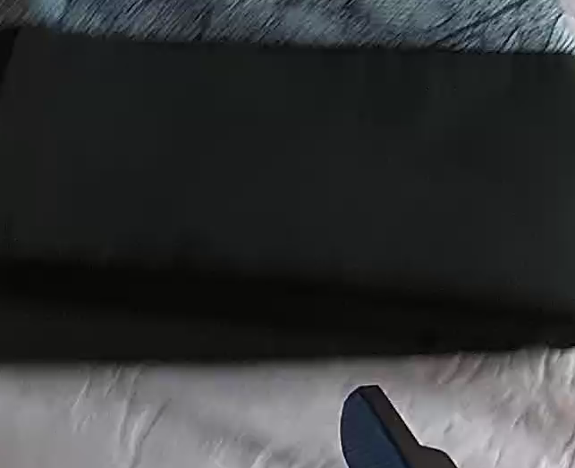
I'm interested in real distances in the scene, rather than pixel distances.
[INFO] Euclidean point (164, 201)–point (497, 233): 0.107 meters
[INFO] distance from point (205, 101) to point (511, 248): 0.112 meters
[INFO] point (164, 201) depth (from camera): 0.168 meters
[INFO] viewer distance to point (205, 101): 0.181 meters
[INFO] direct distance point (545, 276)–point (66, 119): 0.168 meters
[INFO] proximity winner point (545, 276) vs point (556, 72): Point (545, 276)
